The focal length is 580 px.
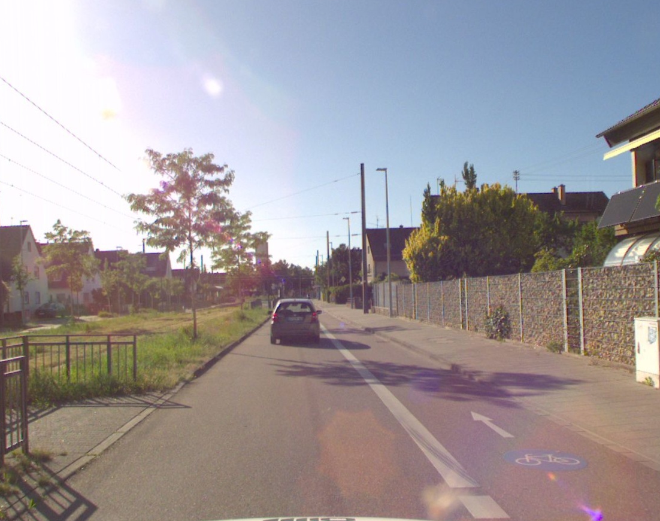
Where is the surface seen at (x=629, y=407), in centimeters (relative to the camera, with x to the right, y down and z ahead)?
(398, 195, 788)

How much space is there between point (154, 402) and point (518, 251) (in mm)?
28359

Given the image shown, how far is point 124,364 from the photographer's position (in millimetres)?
11755

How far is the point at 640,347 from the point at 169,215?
13344mm

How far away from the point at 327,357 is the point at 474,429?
27.9 ft

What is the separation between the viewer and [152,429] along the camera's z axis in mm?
6889

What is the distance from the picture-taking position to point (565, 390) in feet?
30.1

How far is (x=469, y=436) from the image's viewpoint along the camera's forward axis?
651cm

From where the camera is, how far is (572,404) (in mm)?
8182

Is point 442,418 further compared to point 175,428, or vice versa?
point 442,418

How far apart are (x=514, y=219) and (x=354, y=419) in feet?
85.6

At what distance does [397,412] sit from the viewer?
7.86 meters

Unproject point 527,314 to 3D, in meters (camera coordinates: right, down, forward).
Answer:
(5.04, 1.39, 15.16)

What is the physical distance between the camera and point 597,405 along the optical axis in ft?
26.5

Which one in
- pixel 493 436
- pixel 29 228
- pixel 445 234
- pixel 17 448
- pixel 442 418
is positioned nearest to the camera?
pixel 17 448

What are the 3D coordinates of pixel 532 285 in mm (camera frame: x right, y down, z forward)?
(5023, 635, 14801)

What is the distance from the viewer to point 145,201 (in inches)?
668

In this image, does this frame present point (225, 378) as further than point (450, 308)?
No

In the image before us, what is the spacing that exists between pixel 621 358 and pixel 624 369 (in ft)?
1.56

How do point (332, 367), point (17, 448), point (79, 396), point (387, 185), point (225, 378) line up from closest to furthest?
point (17, 448) → point (79, 396) → point (225, 378) → point (332, 367) → point (387, 185)

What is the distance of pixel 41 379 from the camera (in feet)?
28.5

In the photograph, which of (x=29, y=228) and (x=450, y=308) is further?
(x=29, y=228)

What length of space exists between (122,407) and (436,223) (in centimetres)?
2488
